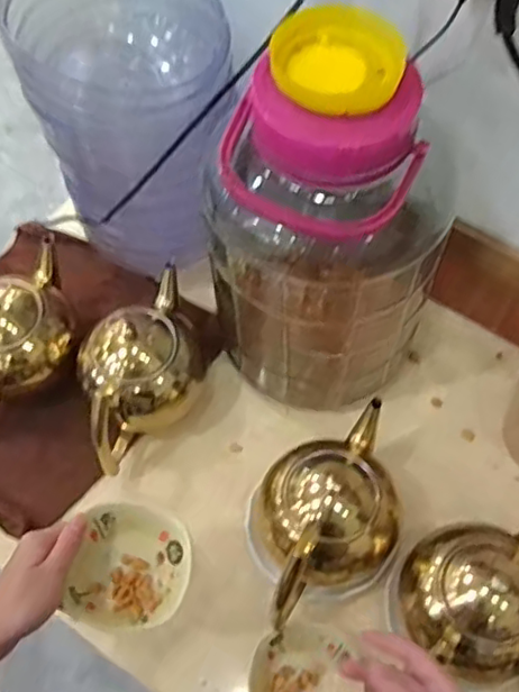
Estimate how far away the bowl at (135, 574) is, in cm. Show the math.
Edge pixels: (68, 573), (191, 573)
True span ≈ 10.0 cm
Span in the image = 191 - 68 = 123 px
Focal length ≈ 680 px
Distance from the camera = focal length * true span / span in the image = 680 * 10.0 / 123 = 55.3 cm
